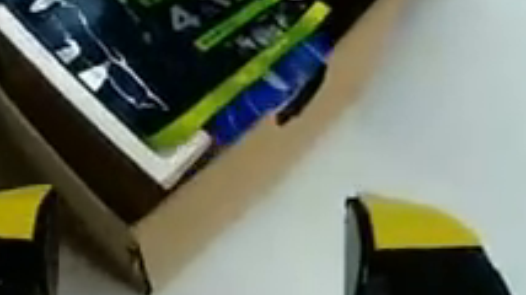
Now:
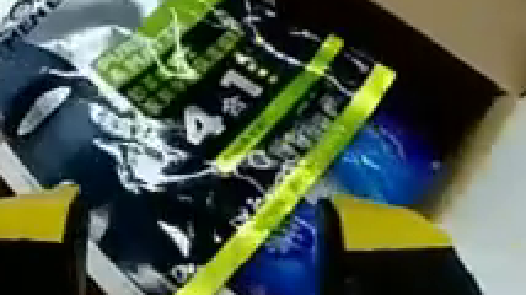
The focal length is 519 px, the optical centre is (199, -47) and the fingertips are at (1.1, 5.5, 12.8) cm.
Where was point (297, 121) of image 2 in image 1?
[257, 26]
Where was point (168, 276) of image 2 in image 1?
[142, 111]
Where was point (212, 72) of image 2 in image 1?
out of view
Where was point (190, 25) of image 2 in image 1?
out of view
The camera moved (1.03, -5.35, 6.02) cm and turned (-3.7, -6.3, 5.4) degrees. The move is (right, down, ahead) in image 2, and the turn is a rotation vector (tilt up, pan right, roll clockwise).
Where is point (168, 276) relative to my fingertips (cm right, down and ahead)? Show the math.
In image 1: (142, 111)
Lens distortion: too large to triangulate
Depth ≈ 13.5 cm
Right of the camera ≈ -0.9 cm
Down from the camera ≈ 9.8 cm
From the fingertips = (right, down, depth) - fingertips = (-0.9, 9.8, 13.5) - (1.1, 5.5, 12.8) = (-2.0, 4.3, 0.7) cm
If I closed now, would that point be between the fingertips? no
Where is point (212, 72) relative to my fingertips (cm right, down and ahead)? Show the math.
In image 1: out of view, so can't triangulate
Depth ≈ 18.8 cm
Right of the camera = (x - centre x) * depth / focal length = (212 - 199) * 18.8 / 519 = 0.5 cm
Down from the camera = (y - centre y) * depth / focal length = (72 - (-47)) * 18.8 / 519 = 4.3 cm
From the fingertips = (right, down, depth) - fingertips = (0.5, 4.3, 18.8) - (1.1, 5.5, 12.8) = (-0.6, -1.2, 6.0) cm
If I closed now, would that point be between the fingertips? no
